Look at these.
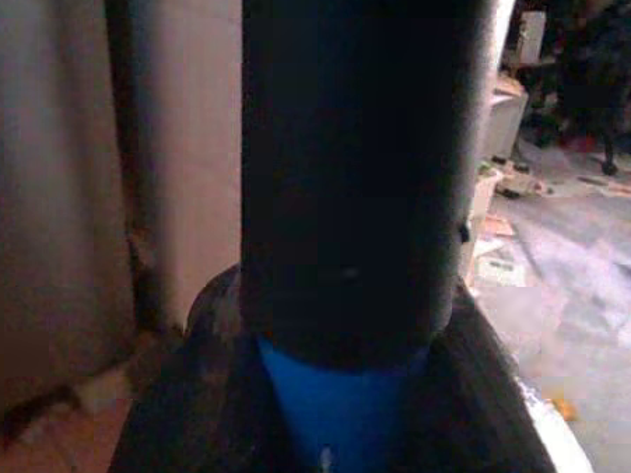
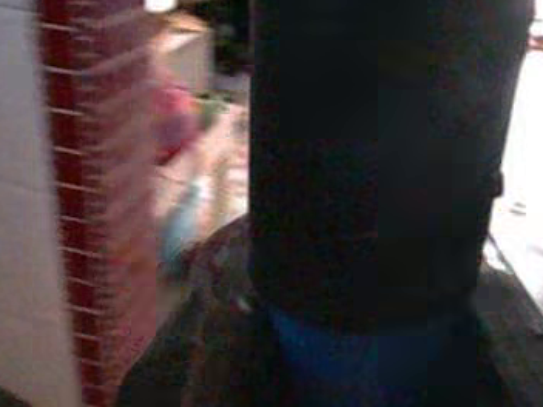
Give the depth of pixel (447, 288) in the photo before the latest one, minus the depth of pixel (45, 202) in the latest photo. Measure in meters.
-0.740
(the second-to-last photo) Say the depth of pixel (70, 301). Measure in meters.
0.930
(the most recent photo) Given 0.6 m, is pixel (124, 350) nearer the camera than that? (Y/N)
N
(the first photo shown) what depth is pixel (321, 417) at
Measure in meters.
0.065
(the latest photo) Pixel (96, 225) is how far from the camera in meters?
0.789
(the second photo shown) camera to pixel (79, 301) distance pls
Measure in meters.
0.859
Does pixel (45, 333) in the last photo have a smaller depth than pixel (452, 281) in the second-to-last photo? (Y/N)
N
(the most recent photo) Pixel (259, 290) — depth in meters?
0.070
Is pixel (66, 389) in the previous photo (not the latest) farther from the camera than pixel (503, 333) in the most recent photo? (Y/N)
Y
